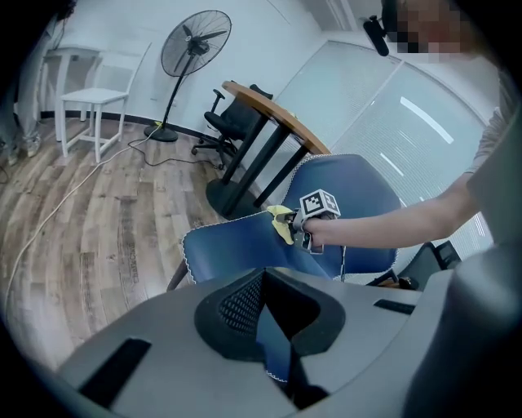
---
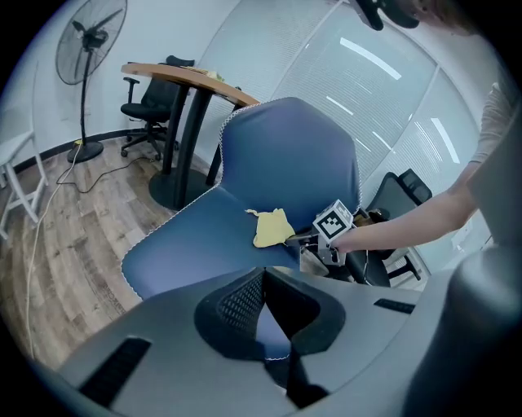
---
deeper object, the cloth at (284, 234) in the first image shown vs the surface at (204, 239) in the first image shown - The cloth at (284, 234) in the first image shown.
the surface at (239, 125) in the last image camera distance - 0.30 metres.
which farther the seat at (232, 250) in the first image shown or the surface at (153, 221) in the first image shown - The surface at (153, 221) in the first image shown.
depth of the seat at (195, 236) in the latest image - 0.26 metres.
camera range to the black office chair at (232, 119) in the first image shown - 1.40 metres.
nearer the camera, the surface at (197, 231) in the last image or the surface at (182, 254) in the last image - The surface at (182, 254) in the last image.
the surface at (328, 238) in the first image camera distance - 0.27 metres.
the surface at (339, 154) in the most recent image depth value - 0.32 metres.
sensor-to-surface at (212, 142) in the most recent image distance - 1.22 metres.
